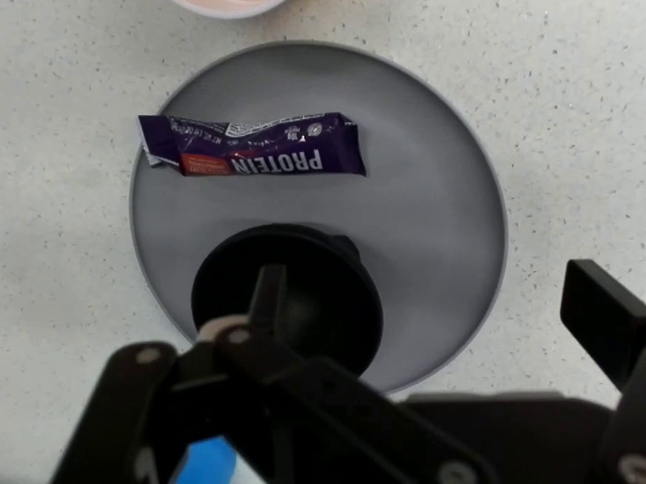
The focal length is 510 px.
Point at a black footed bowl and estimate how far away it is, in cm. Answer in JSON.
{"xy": [330, 323], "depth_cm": 31.9}
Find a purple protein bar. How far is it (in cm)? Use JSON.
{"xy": [253, 147], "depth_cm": 32.3}
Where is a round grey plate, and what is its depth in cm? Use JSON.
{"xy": [437, 209], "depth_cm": 34.3}
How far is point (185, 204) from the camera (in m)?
0.379
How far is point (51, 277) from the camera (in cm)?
43.3
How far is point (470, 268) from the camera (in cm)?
35.2
